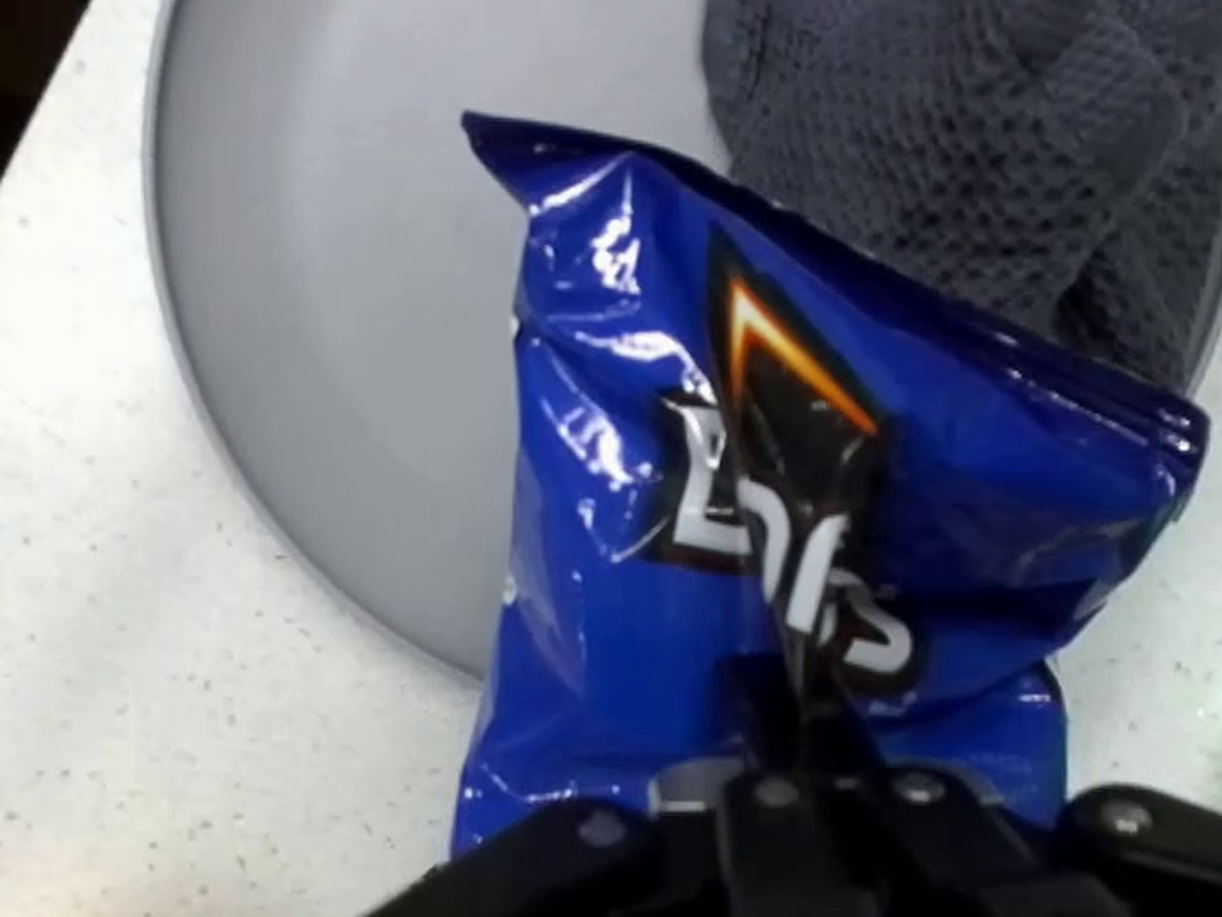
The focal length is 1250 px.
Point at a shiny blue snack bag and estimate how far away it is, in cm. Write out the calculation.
Pixel: (832, 465)
Edge pixels: (515, 484), (1187, 495)
Apparent size = √((1187 - 515)² + (495 - 484)²) = 672 px
Real size ≈ 8.2 cm
Depth = focal length · real size / apparent size = 1250 · 8.2 / 672 = 15.3 cm
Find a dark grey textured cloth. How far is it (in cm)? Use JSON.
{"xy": [998, 134], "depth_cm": 22.5}
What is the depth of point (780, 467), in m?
0.152
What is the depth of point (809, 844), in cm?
11.0
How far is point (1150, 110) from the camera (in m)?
0.219
